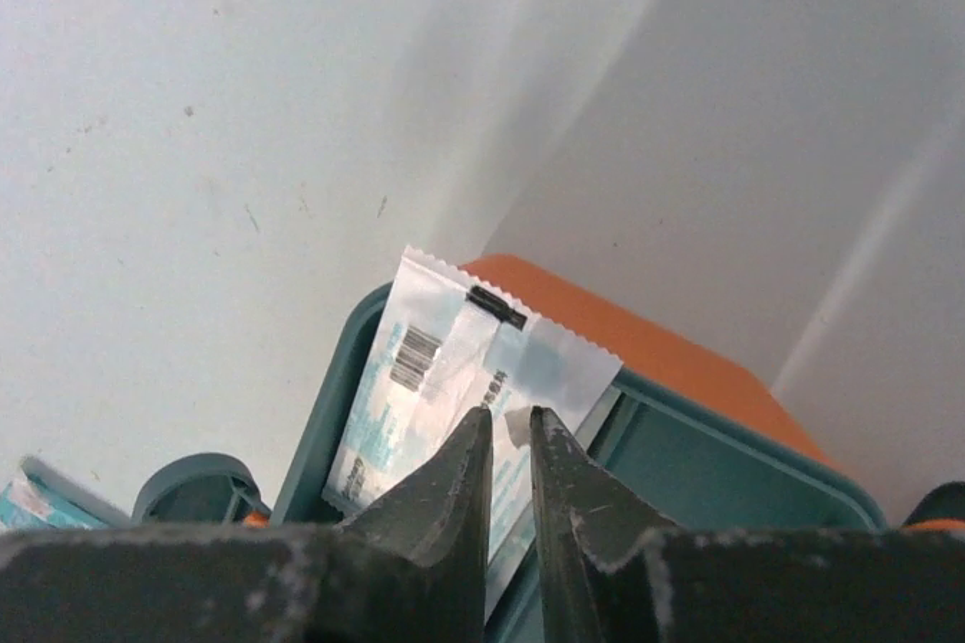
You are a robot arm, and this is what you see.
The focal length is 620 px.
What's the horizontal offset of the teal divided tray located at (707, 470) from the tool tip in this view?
0.058 metres right, approximately.
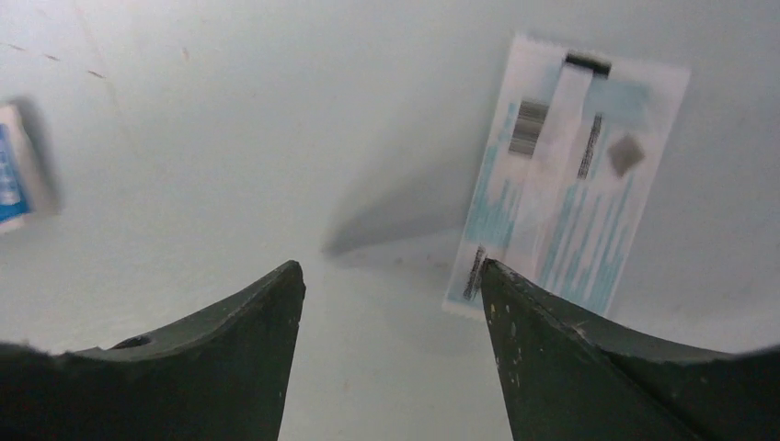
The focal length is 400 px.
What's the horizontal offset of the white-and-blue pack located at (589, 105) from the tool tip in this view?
0.070 metres right, approximately.
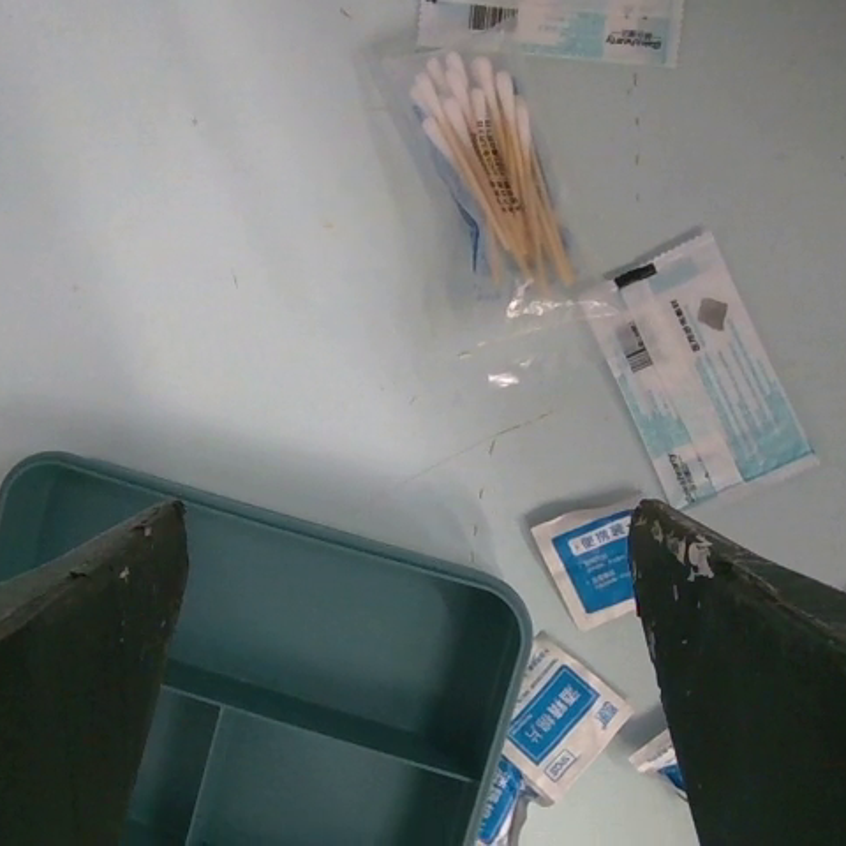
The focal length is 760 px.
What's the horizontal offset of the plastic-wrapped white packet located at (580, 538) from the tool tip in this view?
0.070 metres right, approximately.
